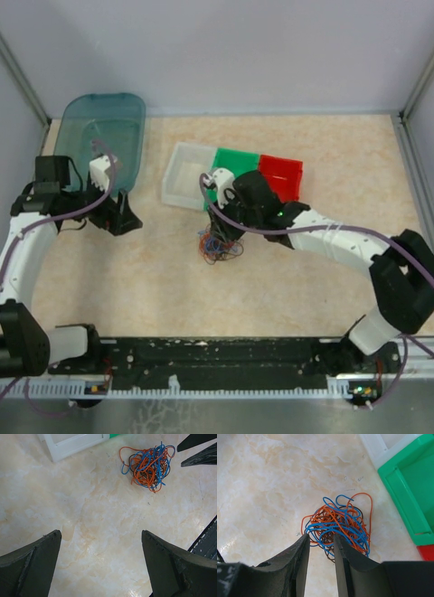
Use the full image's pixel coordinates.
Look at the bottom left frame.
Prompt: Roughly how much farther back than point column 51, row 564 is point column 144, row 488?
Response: 23 centimeters

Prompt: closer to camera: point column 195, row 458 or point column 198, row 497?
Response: point column 195, row 458

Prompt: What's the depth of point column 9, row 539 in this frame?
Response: 25 centimeters

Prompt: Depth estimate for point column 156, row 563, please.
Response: 11 centimeters

